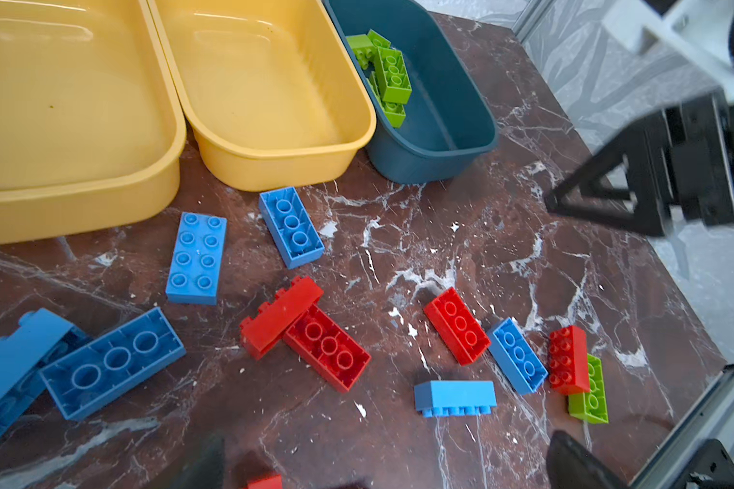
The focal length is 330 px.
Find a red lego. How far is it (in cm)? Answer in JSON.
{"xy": [456, 324], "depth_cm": 31.0}
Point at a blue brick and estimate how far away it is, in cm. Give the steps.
Position in the image: (98, 373)
Endpoints: (98, 338), (128, 390)
Size in the image = √((128 − 98)² + (390 − 338)²) = 60 px
Physical size ≈ 3.6 cm
Depth = focal length × physical size ÷ size in the image = 330 × 3.6 ÷ 60 = 19.8 cm
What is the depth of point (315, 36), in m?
0.36
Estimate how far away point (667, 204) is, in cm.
18.6
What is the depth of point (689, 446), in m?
0.40
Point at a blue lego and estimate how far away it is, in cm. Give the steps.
Position in the image: (198, 248)
Endpoints: (190, 303), (202, 214)
Size in the image = √((202 − 190)² + (303 − 214)²) = 90 px
Physical size ≈ 6.6 cm
Depth = focal length × physical size ÷ size in the image = 330 × 6.6 ÷ 90 = 24.2 cm
